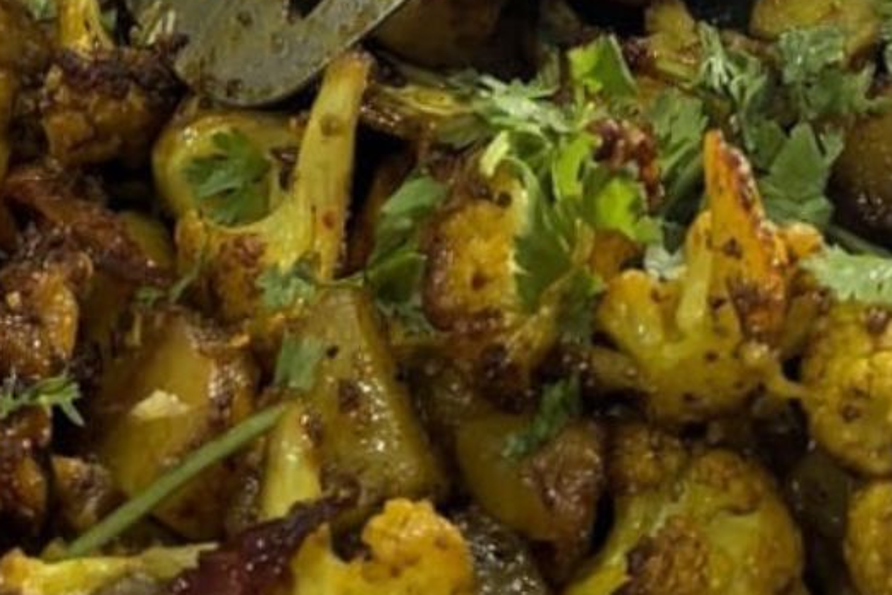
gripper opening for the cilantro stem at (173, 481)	0.1 inches
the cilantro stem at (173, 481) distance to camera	15.0 inches
